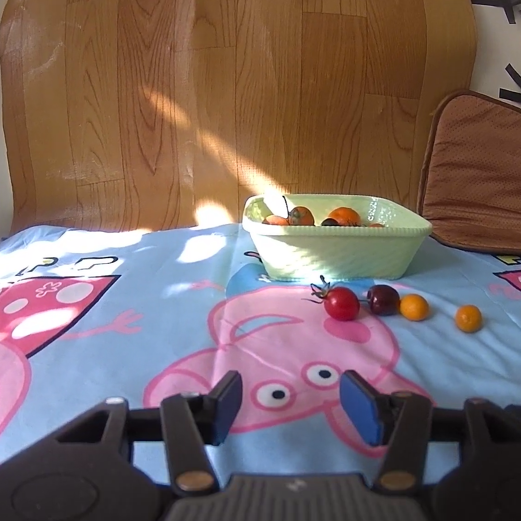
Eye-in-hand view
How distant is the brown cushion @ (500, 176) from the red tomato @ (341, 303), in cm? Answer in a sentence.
In the real scene, the red tomato @ (341, 303) and the brown cushion @ (500, 176) are separated by 44.8 centimeters, point to point.
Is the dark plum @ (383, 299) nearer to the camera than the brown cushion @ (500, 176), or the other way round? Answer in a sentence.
Measured from the camera, the closer of the brown cushion @ (500, 176) and the dark plum @ (383, 299) is the dark plum.
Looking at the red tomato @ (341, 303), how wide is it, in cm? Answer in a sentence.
From the image, the width of the red tomato @ (341, 303) is estimated at 2.7 centimeters.
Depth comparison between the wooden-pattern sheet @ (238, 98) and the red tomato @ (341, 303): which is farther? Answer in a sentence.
Out of the wooden-pattern sheet @ (238, 98) and the red tomato @ (341, 303), the one further from the camera is the wooden-pattern sheet.
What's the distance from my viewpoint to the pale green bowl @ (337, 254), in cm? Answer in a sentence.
Along the camera's viewing axis, the pale green bowl @ (337, 254) is 28.4 centimeters out.
